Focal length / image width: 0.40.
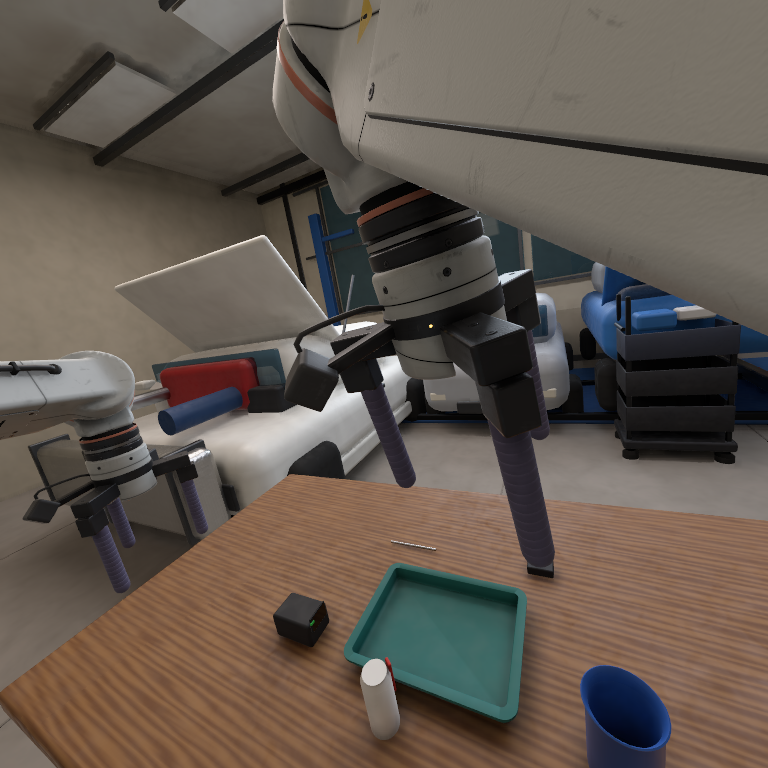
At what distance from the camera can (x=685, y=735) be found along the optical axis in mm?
431

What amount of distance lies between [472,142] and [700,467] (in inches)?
121.92

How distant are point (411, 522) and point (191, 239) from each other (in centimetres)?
674.2

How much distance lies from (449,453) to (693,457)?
5.690 ft

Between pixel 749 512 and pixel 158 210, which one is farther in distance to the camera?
pixel 158 210

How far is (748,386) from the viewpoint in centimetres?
324.9

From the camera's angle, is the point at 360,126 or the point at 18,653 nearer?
the point at 360,126

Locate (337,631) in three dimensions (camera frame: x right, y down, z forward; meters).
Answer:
(-0.090, 0.479, 0.654)

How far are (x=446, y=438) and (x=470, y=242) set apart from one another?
335.7 cm

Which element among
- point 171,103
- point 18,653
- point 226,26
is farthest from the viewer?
point 171,103

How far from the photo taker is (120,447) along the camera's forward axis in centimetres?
44.3

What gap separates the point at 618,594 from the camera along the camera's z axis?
63.1 cm

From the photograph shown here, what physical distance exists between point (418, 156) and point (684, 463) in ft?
10.219

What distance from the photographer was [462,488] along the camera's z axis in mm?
2493

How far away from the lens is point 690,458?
2.375 m

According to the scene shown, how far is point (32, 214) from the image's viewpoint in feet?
13.539

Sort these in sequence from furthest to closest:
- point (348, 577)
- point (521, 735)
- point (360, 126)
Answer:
point (348, 577) → point (521, 735) → point (360, 126)

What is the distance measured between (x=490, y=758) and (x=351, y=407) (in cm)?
245.4

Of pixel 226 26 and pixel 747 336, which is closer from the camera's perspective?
pixel 747 336

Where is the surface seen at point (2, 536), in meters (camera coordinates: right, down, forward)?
(-3.366, 1.346, 2.982)

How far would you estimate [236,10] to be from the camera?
2.880 meters

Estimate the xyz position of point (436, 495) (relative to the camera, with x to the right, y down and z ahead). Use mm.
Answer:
(162, 345, 1046)

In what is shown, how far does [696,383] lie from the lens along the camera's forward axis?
2.214 m
